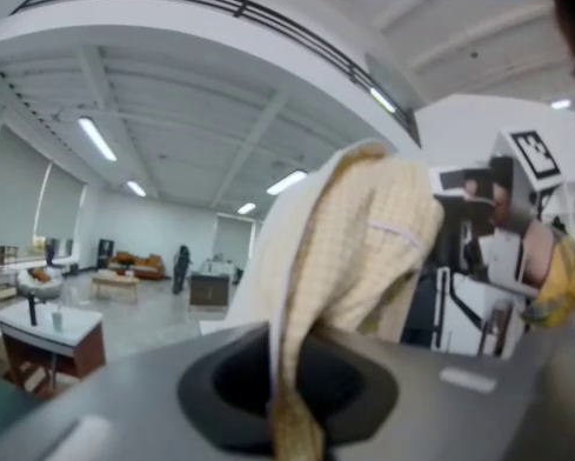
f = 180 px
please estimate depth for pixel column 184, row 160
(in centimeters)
303.8 centimeters
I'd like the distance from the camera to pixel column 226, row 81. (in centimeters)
141.0 centimeters
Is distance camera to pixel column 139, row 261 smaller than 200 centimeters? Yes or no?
no
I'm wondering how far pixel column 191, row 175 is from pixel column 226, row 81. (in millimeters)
2827 millimeters
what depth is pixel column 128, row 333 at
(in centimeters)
169.5 centimeters
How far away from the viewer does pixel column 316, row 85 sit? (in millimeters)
1218 millimeters
